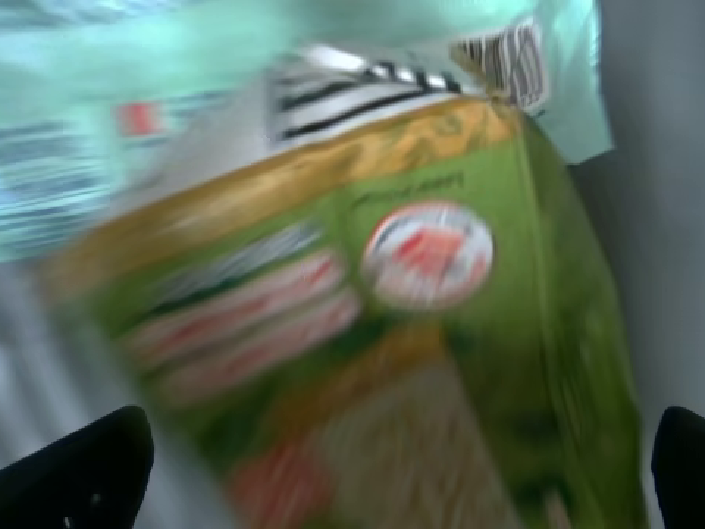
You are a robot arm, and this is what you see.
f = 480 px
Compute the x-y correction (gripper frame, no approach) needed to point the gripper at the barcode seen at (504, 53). 19 millimeters right, then 69 millimeters up
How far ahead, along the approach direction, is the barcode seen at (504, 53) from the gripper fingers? 16 millimeters
